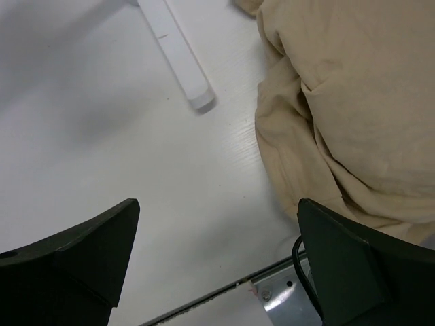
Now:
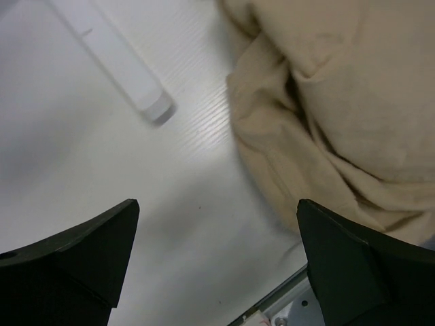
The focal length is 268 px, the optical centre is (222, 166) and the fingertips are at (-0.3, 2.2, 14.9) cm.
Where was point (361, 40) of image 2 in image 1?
[355, 68]
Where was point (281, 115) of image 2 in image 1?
[294, 119]
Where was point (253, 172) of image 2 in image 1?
[266, 163]
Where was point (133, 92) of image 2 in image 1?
[186, 85]
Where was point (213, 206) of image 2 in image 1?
[231, 186]
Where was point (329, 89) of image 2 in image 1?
[325, 102]
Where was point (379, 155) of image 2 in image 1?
[366, 164]
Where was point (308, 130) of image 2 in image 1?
[313, 134]
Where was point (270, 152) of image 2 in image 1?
[281, 148]
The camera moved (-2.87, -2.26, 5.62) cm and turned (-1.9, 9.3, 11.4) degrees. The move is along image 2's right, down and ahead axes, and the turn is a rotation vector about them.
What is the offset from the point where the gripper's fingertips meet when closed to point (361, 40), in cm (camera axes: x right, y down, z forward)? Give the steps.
In image 1: (355, 68)
Lens distortion: small
With the camera's turn undone = (355, 68) rotated by (1.9, -9.3, -11.4) degrees = (285, 45)
Disparity in x = 285 − 361 = -76 px
Pixels from centre = 285 − 222 = 63 px
Depth = (focal length × move right − pixels from centre × move ahead) ÷ disparity = (268 × (-2.87) − 63 × 5.62) ÷ (-76) = (-769.16 − 354.06) ÷ (-76) = -1123.22 ÷ (-76) = 14.8 cm
Right of the camera = (x − centre x) × depth ÷ focal length = (361 − 222) × 14.8 ÷ 268 = 7.7 cm
Down from the camera = (y − centre y) × depth ÷ focal length = (40 − 166) × 14.8 ÷ 268 = -7.0 cm
Offset = (right, down, depth) − fingertips = (7.7, -7.0, 14.8) − (-0.3, 2.2, 14.9) = (8.0, -9.2, -0.1) cm
Would the fingertips close on that exact spot? no
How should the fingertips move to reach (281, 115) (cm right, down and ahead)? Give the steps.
In image 1: (294, 119)
Lens distortion: small
With the camera's turn undone = (294, 119) rotated by (1.9, -9.3, -11.4) degrees = (238, 102)
Disparity in x = 238 − 281 = -43 px
Pixels from centre = 238 − 222 = 16 px
Depth = (focal length × move right − pixels from centre × move ahead) ÷ disparity = (268 × (-2.87) − 16 × 5.62) ÷ (-43) = (-769.16 − 89.92) ÷ (-43) = -859.08 ÷ (-43) = 20.0 cm
Right of the camera = (x − centre x) × depth ÷ focal length = (281 − 222) × 20.0 ÷ 268 = 4.4 cm
Down from the camera = (y − centre y) × depth ÷ focal length = (115 − 166) × 20.0 ÷ 268 = -3.8 cm
Offset = (right, down, depth) − fingertips = (4.4, -3.8, 20.0) − (-0.3, 2.2, 14.9) = (4.7, -6.0, 5.1) cm
Would the fingertips close on that exact spot? no
